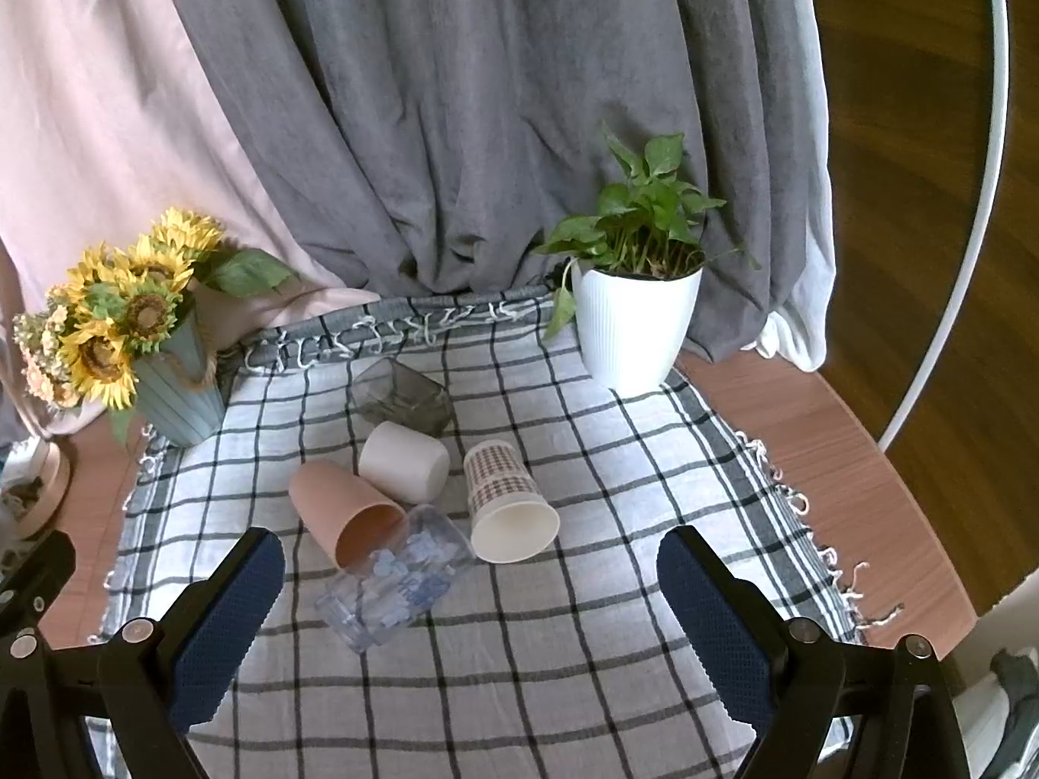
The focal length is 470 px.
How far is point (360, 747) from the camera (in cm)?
27.5
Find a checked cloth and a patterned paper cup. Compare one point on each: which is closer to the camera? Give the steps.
Checked cloth: at (549, 715), depth ≈ 28.3 cm
Patterned paper cup: at (516, 522), depth ≈ 35.9 cm
Depths: 28.3 < 35.9
Answer: checked cloth
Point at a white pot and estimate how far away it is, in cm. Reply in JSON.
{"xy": [630, 322], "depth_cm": 44.0}
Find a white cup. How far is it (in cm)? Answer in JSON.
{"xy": [401, 460], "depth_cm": 41.1}
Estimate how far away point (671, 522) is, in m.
0.39
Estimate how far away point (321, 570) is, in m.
0.40
